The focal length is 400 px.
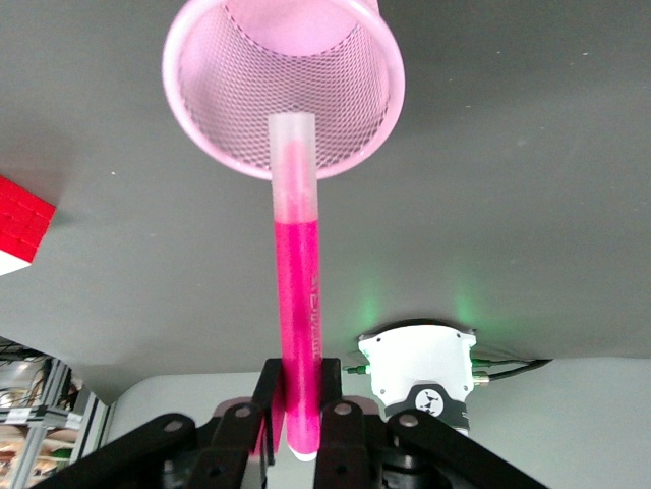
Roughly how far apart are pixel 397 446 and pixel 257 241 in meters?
0.321

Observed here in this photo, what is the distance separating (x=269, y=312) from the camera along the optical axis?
0.561 m

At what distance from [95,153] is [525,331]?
63.7cm

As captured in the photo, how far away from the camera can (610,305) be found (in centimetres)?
54.8

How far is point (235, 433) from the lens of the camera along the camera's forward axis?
106mm

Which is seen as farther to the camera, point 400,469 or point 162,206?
point 162,206

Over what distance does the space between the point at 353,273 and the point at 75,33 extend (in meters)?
0.335

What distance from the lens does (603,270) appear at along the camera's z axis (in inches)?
18.28

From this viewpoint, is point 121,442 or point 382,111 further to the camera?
point 382,111

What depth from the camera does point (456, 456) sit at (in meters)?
0.094

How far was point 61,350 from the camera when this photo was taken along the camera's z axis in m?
0.707

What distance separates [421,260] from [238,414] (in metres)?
0.352

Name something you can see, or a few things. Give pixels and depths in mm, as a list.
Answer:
- cup (204, 101): 168 mm
- marker (296, 275): 139 mm

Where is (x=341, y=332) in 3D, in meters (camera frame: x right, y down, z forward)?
(0.020, 0.134, 0.632)

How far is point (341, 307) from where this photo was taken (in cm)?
54.9

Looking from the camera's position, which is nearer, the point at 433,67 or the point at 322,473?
the point at 322,473

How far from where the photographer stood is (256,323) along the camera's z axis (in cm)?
59.5

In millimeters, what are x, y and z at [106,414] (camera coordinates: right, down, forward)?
(-491, 364, 862)
